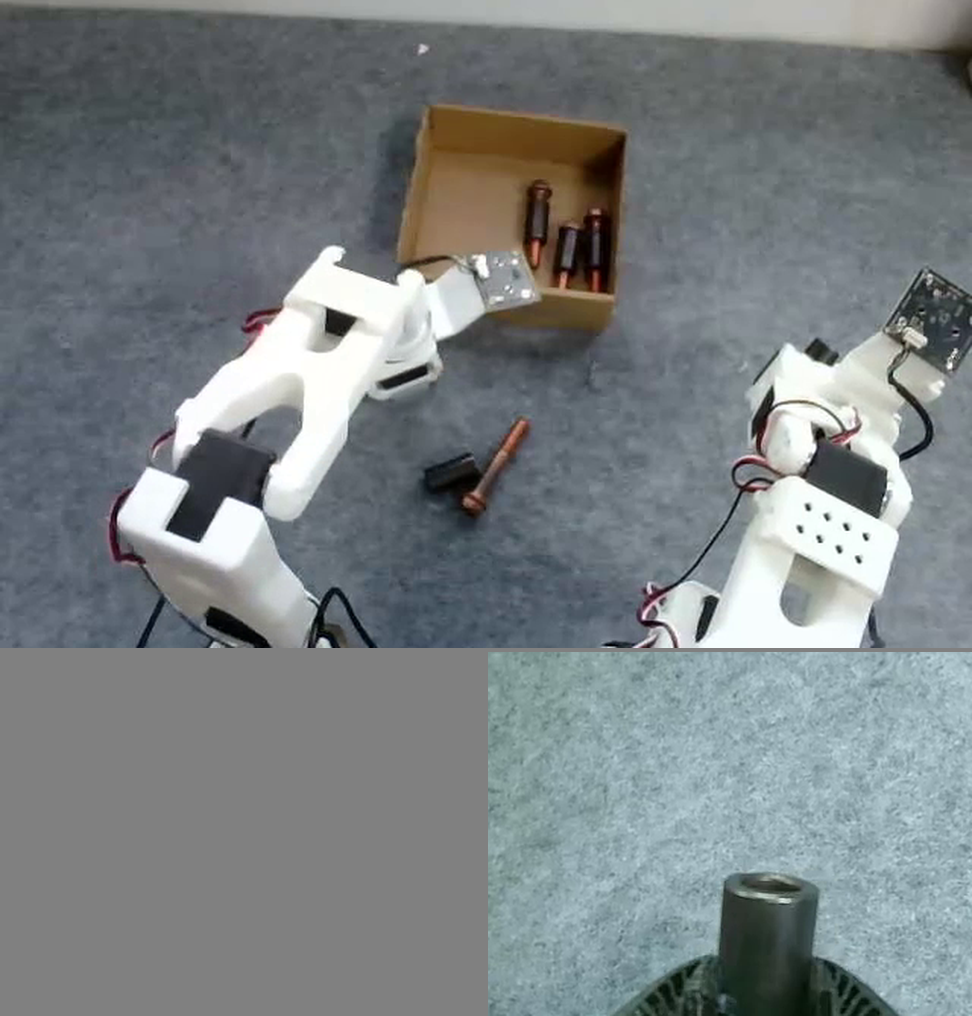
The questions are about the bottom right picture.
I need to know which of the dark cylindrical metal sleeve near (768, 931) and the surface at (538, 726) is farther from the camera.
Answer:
surface at (538, 726)
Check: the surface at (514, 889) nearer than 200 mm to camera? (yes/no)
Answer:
No.
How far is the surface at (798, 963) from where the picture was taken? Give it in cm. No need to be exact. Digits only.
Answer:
12
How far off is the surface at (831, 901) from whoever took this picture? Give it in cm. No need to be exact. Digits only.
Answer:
21
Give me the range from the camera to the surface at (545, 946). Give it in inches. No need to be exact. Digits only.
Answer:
9
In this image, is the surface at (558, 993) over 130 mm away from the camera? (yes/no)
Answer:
Yes.
